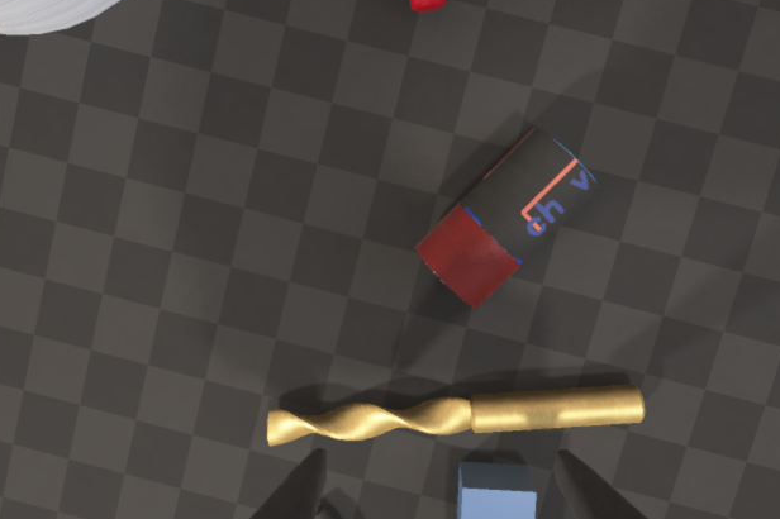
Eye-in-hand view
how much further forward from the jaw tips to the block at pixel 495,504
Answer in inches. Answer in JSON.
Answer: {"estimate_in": 0.4}
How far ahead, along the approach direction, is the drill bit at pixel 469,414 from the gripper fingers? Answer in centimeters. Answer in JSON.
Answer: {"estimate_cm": 1.6}
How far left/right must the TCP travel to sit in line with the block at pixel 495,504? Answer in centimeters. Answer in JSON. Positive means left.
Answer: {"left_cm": -1.8}
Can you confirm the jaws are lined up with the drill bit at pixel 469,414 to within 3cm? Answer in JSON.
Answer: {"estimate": true}
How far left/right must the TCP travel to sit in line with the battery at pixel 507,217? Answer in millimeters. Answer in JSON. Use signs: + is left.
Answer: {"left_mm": -18}
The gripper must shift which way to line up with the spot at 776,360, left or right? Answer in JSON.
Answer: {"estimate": "right"}
